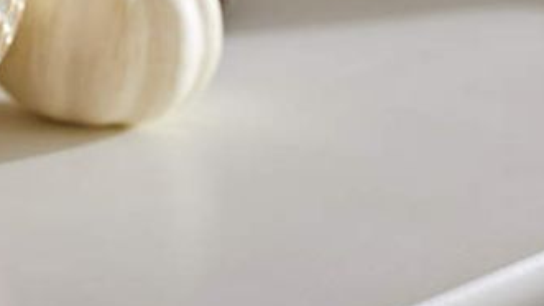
Along the camera's viewing axis, the white pumpkin in background at (112,32) is 31 in out.
